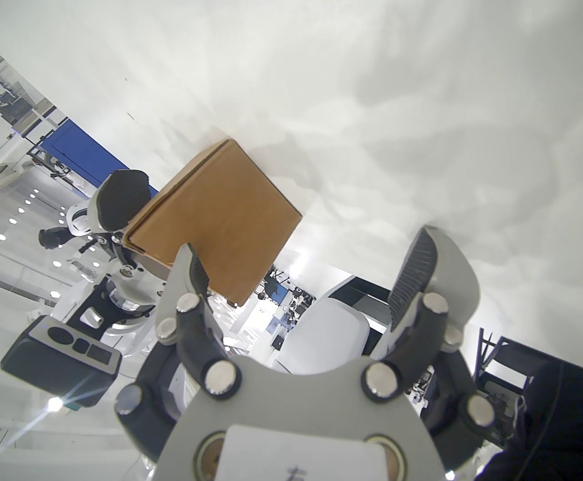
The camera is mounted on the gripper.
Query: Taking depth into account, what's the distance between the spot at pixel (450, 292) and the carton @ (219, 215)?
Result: About 115 millimeters.
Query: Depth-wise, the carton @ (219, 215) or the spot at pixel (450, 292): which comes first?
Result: The spot at pixel (450, 292) is the nearer one.
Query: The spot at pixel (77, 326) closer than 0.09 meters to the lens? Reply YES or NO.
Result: NO.
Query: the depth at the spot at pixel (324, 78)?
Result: I'd say 63 millimeters.
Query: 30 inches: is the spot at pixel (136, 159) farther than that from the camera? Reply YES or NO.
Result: NO.
